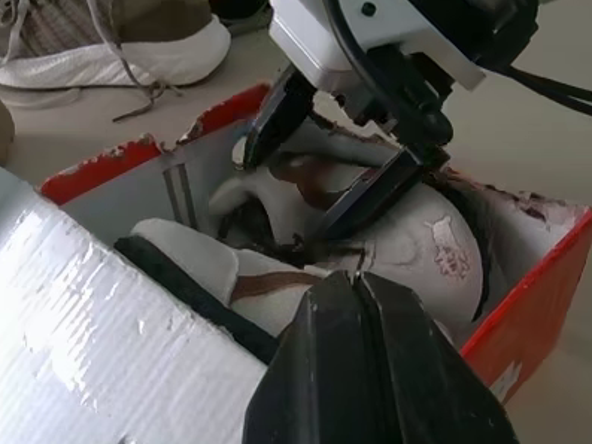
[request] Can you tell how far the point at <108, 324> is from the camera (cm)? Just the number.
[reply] 17.9
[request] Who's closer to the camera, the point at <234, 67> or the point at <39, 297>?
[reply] point at <39, 297>
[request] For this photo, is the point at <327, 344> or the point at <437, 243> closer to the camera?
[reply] point at <327, 344>
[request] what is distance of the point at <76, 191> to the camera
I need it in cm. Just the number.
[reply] 24.6
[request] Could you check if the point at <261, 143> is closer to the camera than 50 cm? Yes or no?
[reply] Yes.
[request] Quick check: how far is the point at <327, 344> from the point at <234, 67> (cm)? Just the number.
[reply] 46.3
